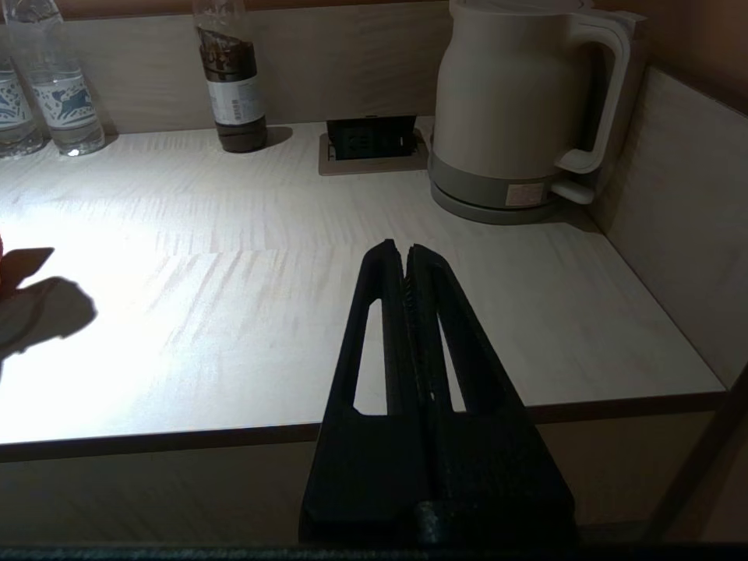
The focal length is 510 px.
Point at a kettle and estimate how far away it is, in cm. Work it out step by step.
Pixel: (509, 164)
Edge pixels: (436, 100), (627, 121)
Size in the image = sqrt((627 - 436)^2 + (121 - 100)^2) = 192 px
True size: about 17.0 cm
Distance from the camera = focal length * true size / size in the image = 510 * 17.0 / 192 = 45.2 cm
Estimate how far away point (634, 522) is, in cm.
42.8
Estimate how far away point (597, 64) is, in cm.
43.0
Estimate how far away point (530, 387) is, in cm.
34.4
